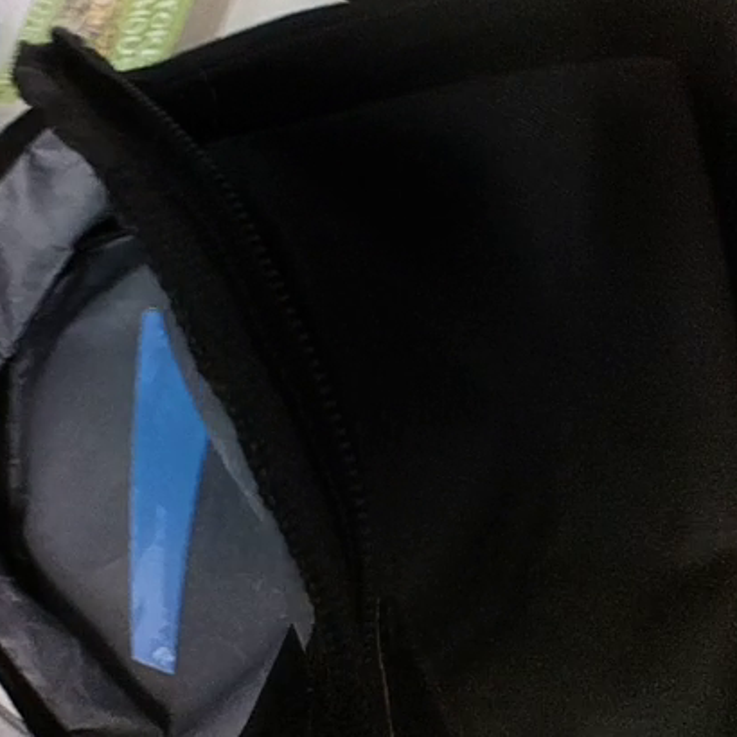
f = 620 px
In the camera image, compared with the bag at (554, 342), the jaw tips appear lower.
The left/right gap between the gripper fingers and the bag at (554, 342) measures 2.1 inches to the right.
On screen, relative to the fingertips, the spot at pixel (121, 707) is lower.
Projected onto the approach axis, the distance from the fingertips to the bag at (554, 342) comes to 3.4 inches.
